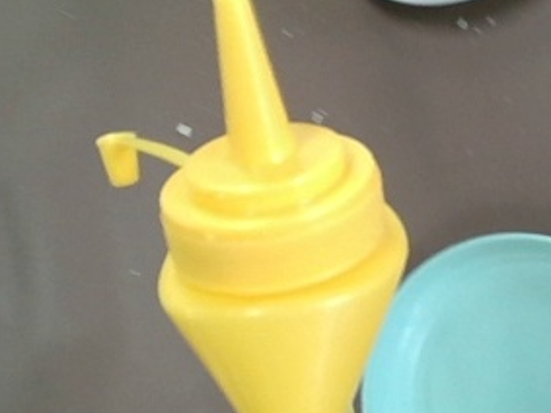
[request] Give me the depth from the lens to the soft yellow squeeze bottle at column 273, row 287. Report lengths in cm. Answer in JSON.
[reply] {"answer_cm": 12}
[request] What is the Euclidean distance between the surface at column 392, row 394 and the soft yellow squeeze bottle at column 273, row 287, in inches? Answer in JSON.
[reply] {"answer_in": 14}
